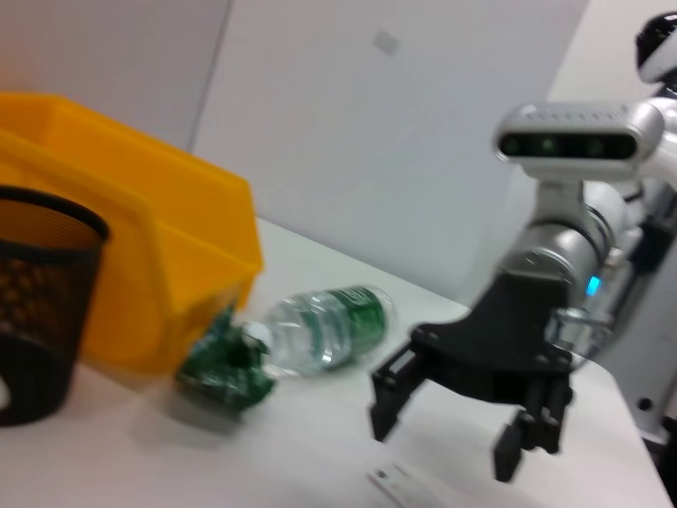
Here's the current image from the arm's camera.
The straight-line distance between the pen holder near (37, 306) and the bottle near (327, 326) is 0.229 metres.
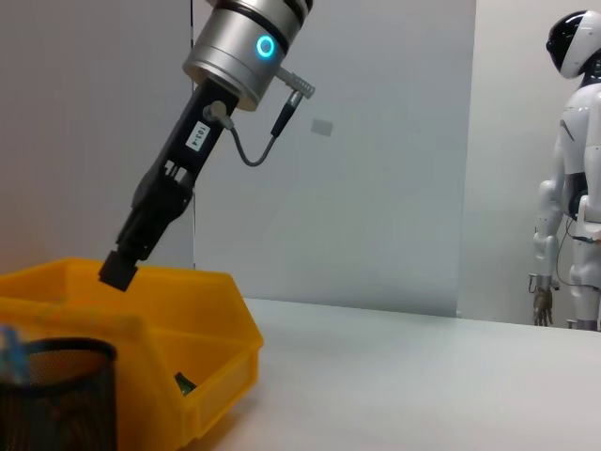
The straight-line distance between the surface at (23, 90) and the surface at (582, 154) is 1.747 metres.
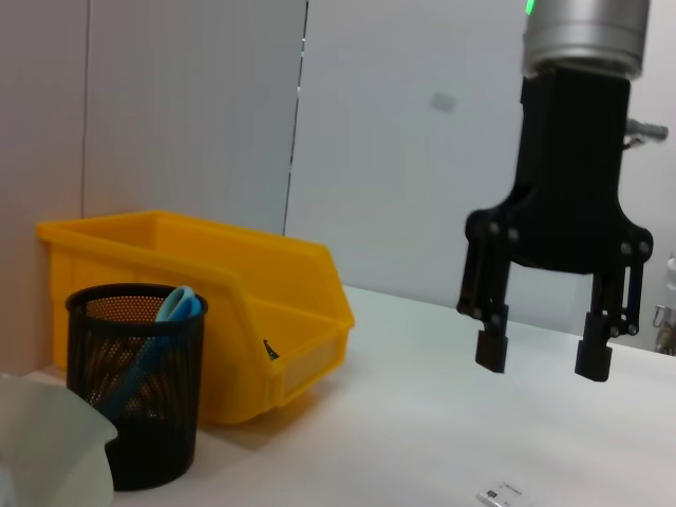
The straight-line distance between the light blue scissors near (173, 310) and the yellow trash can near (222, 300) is 0.039 metres.
